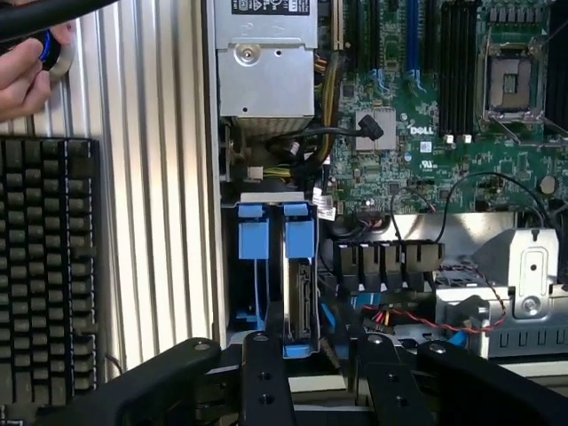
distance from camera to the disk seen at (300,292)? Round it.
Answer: Approximately 26 centimetres.
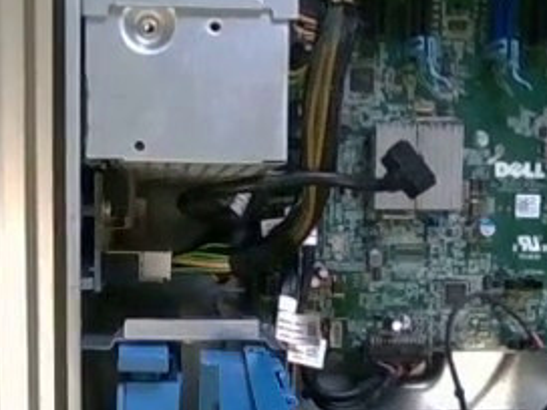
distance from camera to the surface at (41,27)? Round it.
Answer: Approximately 41 centimetres.
